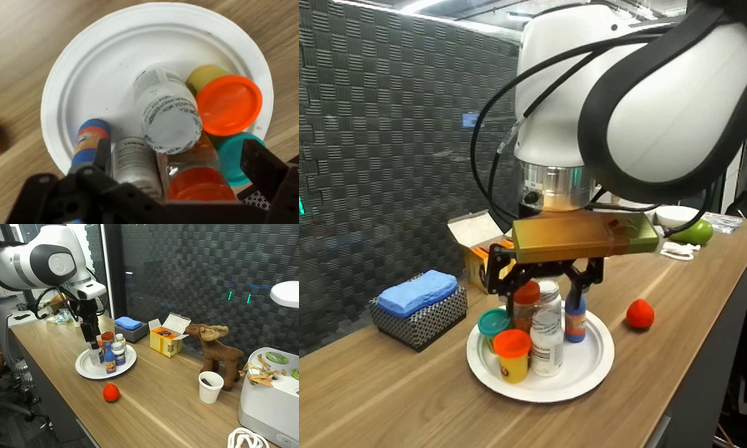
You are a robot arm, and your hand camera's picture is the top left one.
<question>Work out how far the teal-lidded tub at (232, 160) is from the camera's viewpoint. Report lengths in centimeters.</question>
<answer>21.2</answer>
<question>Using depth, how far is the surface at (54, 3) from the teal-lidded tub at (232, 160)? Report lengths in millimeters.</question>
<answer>198</answer>
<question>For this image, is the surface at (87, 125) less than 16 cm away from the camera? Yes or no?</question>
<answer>No</answer>
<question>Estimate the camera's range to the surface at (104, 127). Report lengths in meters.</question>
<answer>0.238</answer>
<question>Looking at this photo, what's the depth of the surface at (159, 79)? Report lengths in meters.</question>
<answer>0.194</answer>
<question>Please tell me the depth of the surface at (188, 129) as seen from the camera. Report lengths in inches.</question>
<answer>6.7</answer>
